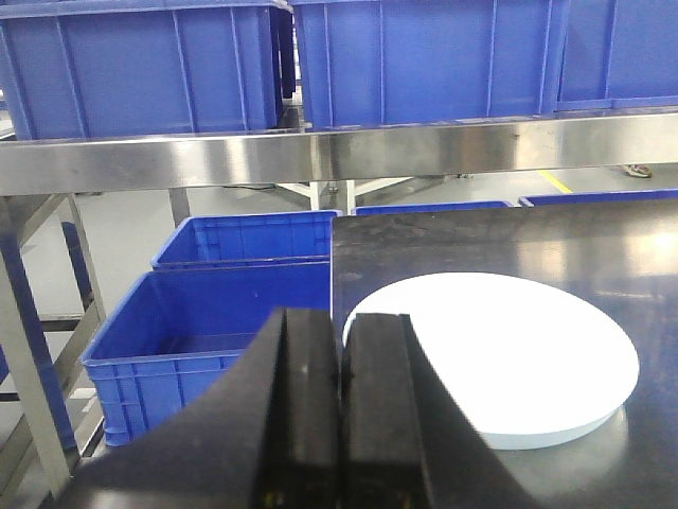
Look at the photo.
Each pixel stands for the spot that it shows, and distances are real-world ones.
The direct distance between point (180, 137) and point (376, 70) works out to 10.0 in.
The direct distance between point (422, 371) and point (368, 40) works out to 24.0 in.
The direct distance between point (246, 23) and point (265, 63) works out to 2.0 in.
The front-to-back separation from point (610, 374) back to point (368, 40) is 12.7 in.
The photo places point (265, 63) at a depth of 25.7 in.
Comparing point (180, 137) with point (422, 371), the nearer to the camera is point (422, 371).
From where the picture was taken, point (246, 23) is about 24.6 in away.
